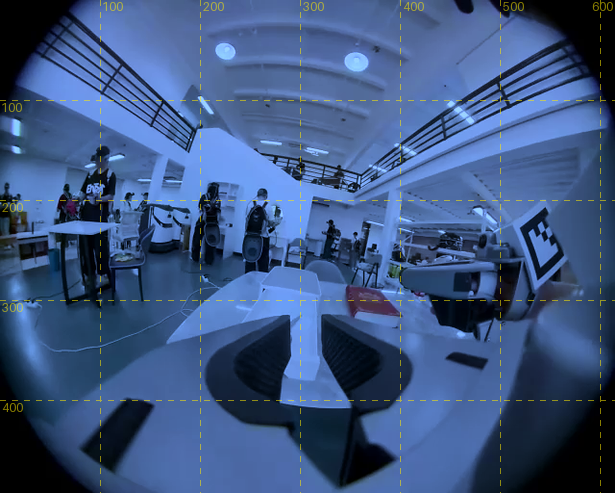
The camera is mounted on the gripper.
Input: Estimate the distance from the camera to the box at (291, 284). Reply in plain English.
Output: I'd say 1.6 ft.
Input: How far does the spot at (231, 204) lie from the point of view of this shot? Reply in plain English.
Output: 10.7 ft, roughly.
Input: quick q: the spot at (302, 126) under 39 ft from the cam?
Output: Yes
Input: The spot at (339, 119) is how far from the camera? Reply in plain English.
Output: It's 14.4 ft away.
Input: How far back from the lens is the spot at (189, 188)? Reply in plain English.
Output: Looks like 10.0 ft.
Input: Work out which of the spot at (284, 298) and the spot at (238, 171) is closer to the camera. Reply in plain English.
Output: The spot at (284, 298) is closer to the camera.
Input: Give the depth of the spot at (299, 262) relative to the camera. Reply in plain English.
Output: The depth is 12.4 ft.
